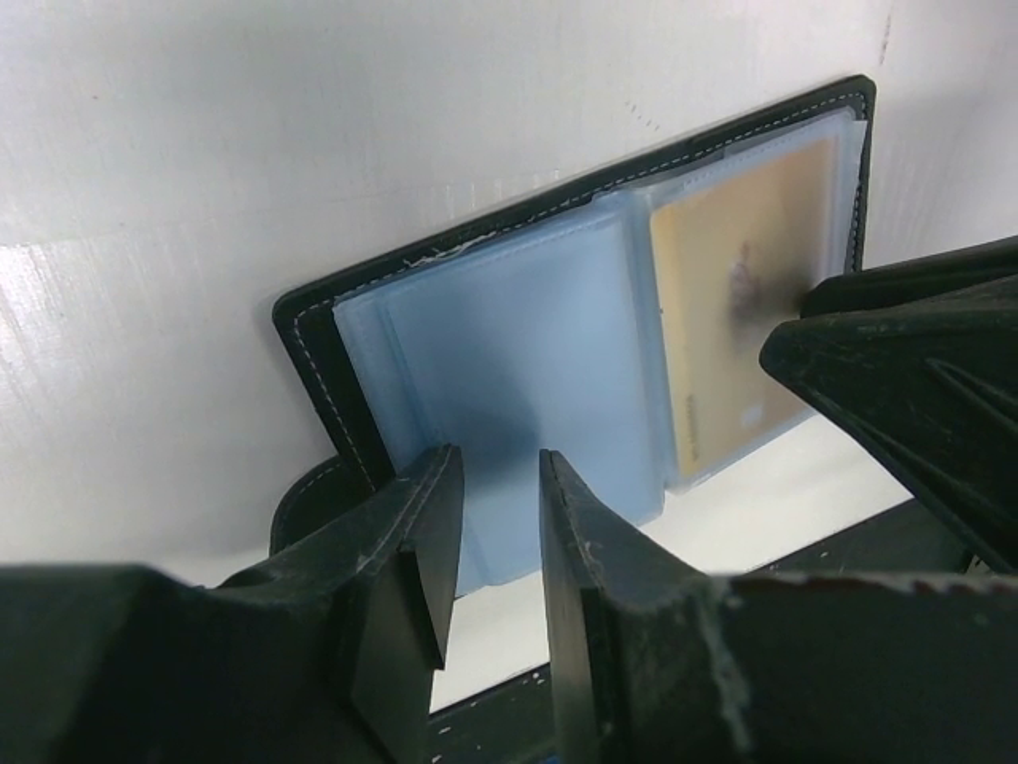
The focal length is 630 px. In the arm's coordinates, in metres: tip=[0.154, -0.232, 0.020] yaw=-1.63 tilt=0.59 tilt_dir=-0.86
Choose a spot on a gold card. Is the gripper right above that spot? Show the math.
Gold card: at (740, 245)
Where the gripper would land: (485, 441)
Error right in the image: about 0.069 m
Error up in the image: about 0.042 m
Image right, in the arm's axes = (cos(yaw), sin(yaw)) = (cos(-1.63), sin(-1.63)) = (-0.059, -0.998)
Image up, in the arm's axes = (-sin(yaw), cos(yaw)) = (0.998, -0.059)
Move = error right * image right + error up * image up = 0.069 * (-0.059, -0.998) + 0.042 * (0.998, -0.059) = (0.038, -0.071) m
New position = tip + move = (0.154, -0.232) + (0.038, -0.071) = (0.192, -0.303) m
Length of the move = sqrt(0.038^2 + (-0.071)^2) = 0.081 m
Lined up (within 0.02 m)? 0.081 >= 0.02, so no
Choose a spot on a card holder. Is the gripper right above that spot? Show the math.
Card holder: at (503, 338)
Where the gripper would land: (485, 441)
Error right in the image: about 0.004 m
Error up in the image: about 0.027 m
Image right, in the arm's axes = (cos(yaw), sin(yaw)) = (cos(-1.63), sin(-1.63)) = (-0.059, -0.998)
Image up, in the arm's axes = (-sin(yaw), cos(yaw)) = (0.998, -0.059)
Move = error right * image right + error up * image up = 0.004 * (-0.059, -0.998) + 0.027 * (0.998, -0.059) = (0.027, -0.006) m
New position = tip + move = (0.154, -0.232) + (0.027, -0.006) = (0.181, -0.238) m
Length of the move = sqrt(0.027^2 + (-0.006)^2) = 0.028 m
Lined up (within 0.02 m)? 0.028 >= 0.02, so no
